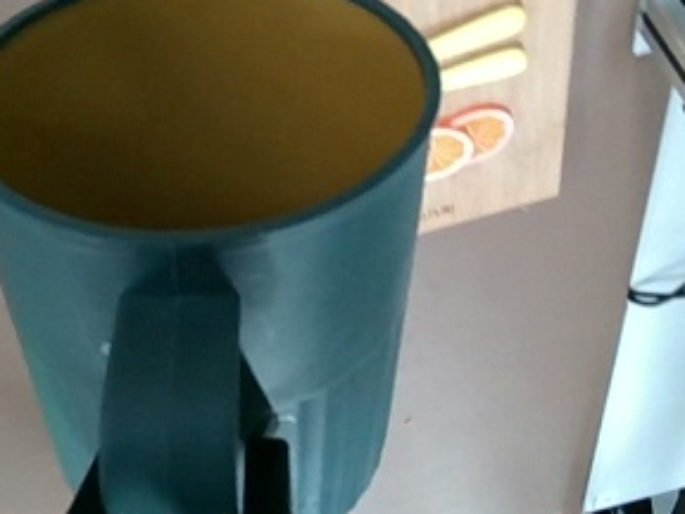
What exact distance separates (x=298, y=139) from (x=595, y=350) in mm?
939

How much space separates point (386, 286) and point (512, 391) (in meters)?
0.977

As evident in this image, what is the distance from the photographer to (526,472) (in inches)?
54.06

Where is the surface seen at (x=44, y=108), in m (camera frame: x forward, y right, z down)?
(0.166, -0.056, -0.028)

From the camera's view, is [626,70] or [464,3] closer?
[464,3]

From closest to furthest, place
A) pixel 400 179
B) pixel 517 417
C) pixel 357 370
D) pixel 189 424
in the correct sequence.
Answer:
pixel 189 424
pixel 400 179
pixel 357 370
pixel 517 417

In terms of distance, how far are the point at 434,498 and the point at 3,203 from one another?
4.266 ft

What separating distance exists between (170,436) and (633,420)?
1.260 m

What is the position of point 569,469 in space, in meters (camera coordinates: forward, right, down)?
(1.407, 0.325, 0.305)

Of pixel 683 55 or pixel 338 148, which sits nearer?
pixel 338 148

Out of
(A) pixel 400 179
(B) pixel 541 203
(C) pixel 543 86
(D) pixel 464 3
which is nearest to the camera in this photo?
(A) pixel 400 179

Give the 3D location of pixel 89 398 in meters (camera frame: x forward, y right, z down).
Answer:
(0.152, -0.042, 0.023)

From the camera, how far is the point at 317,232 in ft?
0.433

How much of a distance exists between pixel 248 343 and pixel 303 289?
0.012m

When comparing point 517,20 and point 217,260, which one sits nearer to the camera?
point 217,260

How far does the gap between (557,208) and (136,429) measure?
2.323 feet

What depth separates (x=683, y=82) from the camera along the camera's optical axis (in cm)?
57.0

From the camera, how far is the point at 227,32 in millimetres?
175

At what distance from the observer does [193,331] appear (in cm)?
12.5

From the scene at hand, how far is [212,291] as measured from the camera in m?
0.132

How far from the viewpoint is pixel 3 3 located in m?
0.475

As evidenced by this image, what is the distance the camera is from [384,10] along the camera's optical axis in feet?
0.527

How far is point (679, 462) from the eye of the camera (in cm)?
150.4
